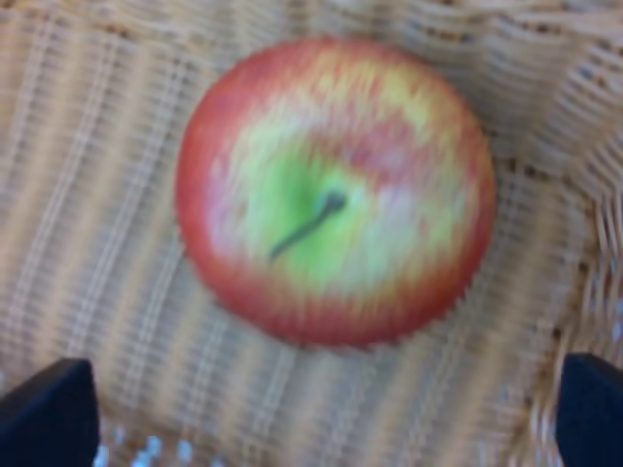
- Which way should the wrist camera pan, right or left, to push the tan basket near column 104, row 78 out of the image soonest?
- Right
- With pixel columns counted from the left edge, is the tan basket near column 104, row 78's column minus the centre column positive or negative?
- Negative
